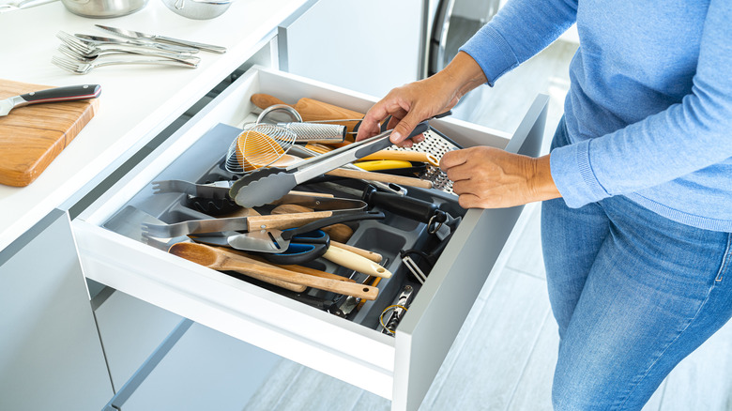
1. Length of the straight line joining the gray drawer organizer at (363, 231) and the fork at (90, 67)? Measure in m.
0.45
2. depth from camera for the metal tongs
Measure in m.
1.35
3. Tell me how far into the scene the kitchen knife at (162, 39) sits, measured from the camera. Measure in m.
1.53
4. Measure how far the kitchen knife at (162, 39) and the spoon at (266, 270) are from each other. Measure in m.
0.43
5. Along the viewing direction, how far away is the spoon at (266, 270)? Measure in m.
1.30
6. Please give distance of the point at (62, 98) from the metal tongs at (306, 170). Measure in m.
0.33
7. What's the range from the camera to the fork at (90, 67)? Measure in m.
1.48
